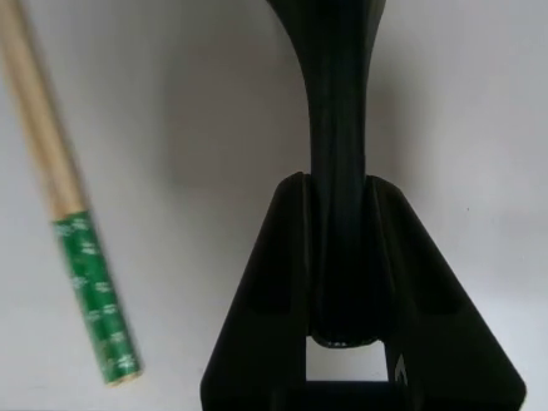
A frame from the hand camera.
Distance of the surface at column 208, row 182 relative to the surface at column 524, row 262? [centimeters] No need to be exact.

approx. 14 cm

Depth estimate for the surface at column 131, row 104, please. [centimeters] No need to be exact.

approx. 17 cm

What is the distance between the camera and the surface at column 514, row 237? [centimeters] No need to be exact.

approx. 17 cm

